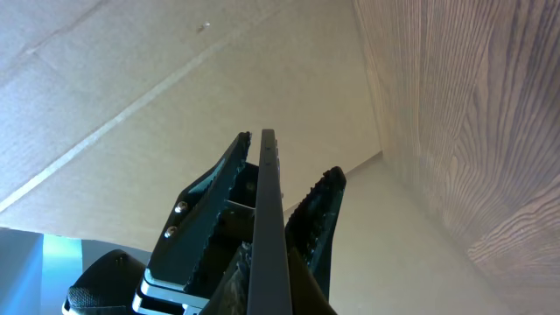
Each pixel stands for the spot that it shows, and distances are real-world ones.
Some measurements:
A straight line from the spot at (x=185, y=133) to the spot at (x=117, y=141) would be 0.114 metres long.
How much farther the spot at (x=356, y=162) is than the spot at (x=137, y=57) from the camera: 0.549 metres.
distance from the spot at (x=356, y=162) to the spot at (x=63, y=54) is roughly 0.815 metres
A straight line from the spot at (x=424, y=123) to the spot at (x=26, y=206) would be 0.733 metres long.
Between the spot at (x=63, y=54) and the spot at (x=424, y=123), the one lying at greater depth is the spot at (x=424, y=123).
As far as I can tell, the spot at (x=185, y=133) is 0.539 metres from the camera.
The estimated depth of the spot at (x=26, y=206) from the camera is 0.497 metres.
